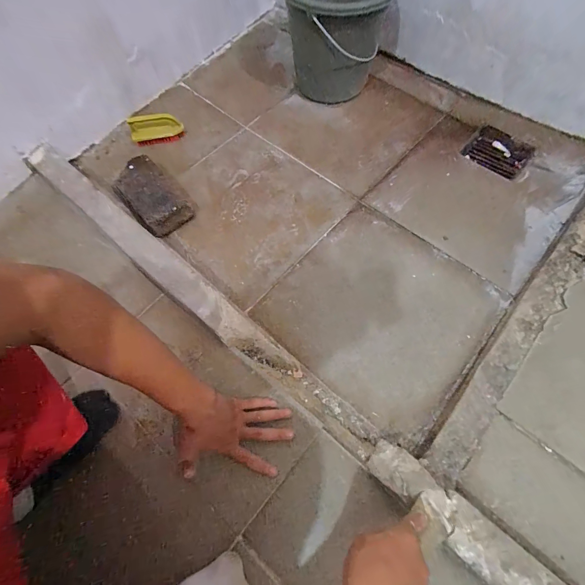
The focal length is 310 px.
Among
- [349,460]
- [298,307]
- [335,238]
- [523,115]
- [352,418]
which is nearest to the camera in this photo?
[349,460]

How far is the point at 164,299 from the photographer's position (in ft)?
2.079

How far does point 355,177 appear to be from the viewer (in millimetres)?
780

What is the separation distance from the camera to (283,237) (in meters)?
0.716

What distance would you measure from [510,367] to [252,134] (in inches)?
30.98

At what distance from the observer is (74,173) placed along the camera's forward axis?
2.336ft

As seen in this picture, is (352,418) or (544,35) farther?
(544,35)

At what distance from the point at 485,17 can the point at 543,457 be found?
3.148ft

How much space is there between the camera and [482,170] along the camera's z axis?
2.584 feet

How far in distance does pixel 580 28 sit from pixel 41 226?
4.244 feet

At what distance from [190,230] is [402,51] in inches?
30.56

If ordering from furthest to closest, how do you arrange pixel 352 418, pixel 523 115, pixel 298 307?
pixel 523 115 → pixel 298 307 → pixel 352 418

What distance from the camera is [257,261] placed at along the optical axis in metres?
0.690

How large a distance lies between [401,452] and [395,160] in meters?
0.664

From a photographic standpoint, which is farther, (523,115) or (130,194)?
(523,115)

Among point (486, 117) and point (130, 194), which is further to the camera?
point (486, 117)

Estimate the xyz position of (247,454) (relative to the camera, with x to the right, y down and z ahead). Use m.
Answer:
(-0.072, 0.257, 0.498)

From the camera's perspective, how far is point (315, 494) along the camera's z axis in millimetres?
481

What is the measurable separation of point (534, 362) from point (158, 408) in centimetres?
65.2

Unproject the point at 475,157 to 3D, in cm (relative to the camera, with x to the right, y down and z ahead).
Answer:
(47.0, -34.8, 80.9)

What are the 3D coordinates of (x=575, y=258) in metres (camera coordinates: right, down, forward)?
(0.550, -0.066, 0.611)

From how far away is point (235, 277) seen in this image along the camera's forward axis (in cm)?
67.8

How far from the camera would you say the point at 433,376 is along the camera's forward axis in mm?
581
